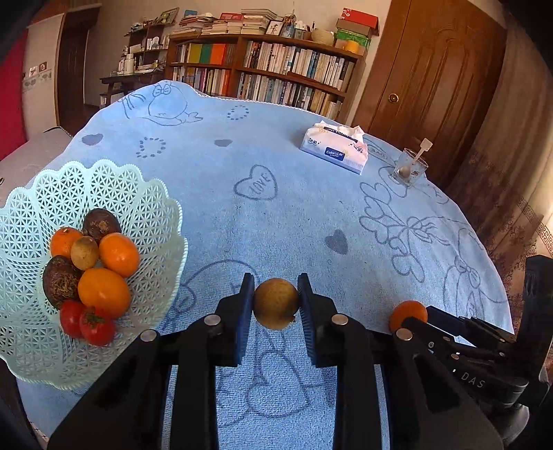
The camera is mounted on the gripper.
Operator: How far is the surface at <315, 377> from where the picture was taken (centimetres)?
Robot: Somewhere near 12.9 cm.
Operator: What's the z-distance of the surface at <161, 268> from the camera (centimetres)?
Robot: Close to 14.1 cm.
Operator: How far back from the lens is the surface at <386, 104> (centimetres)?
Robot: I'd say 108.4 cm.
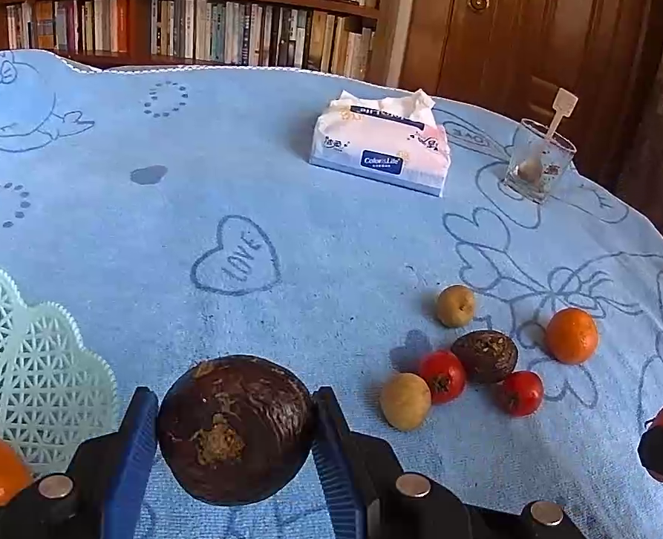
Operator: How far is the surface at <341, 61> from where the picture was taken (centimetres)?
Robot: Somewhere near 125.9 cm.
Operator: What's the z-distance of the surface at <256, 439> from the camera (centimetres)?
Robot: Close to 10.4 cm.
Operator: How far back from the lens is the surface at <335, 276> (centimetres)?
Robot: I'd say 30.3 cm.
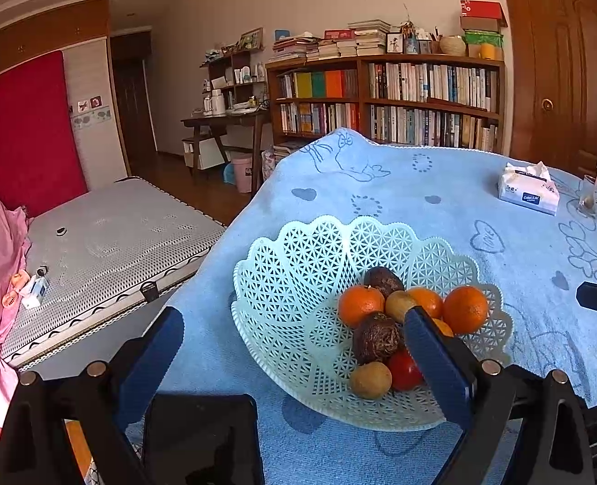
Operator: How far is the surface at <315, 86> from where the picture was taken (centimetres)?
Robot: Somewhere near 172.4 cm.
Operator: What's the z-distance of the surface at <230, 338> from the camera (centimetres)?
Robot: Close to 20.2 cm.
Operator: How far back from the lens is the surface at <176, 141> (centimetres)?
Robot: I'd say 400.2 cm.
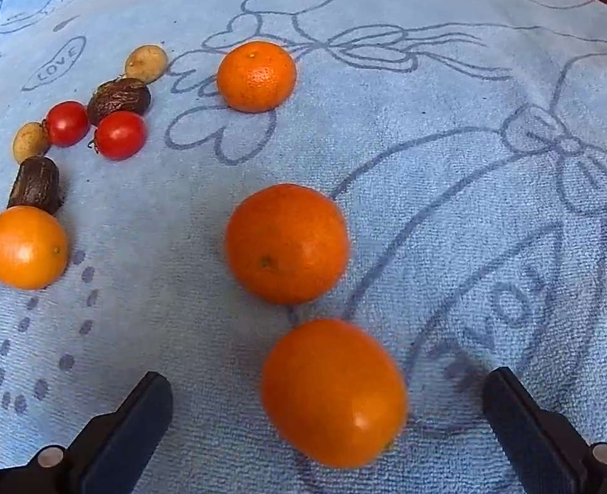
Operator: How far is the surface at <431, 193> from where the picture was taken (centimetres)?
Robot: Somewhere near 15.1 cm.
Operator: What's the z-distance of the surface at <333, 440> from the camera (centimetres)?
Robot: Close to 8.4 cm.
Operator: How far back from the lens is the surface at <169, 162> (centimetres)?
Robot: I'd say 18.0 cm.
